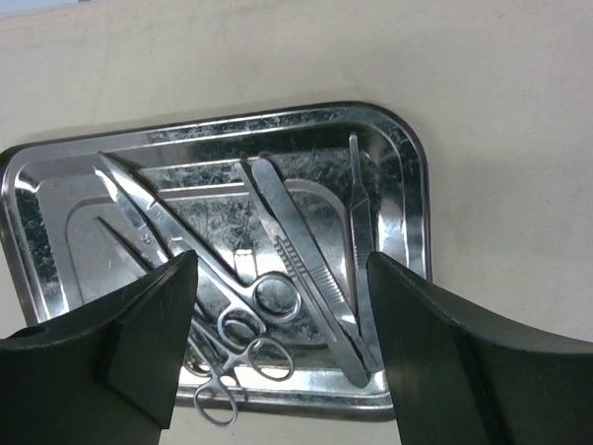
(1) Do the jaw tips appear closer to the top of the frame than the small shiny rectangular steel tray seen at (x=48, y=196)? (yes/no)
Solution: no
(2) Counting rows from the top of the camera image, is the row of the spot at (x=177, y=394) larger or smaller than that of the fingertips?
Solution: larger
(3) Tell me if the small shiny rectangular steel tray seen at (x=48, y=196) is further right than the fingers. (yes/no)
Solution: no
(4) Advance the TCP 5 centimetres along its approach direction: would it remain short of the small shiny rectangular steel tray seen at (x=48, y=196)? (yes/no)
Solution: yes
